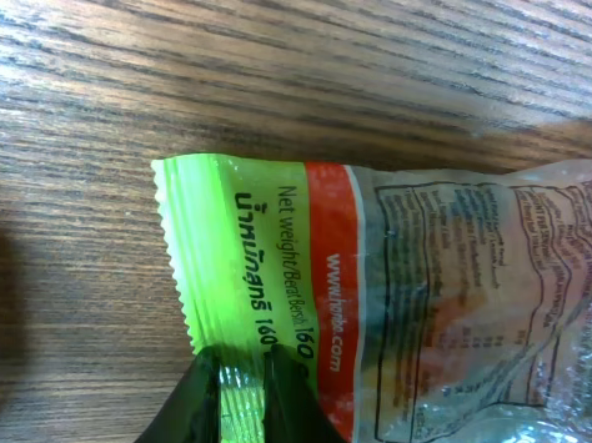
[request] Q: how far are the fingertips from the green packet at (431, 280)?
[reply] 1.9 inches
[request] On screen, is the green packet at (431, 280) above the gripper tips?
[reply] yes
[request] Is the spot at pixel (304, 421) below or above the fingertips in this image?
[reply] below
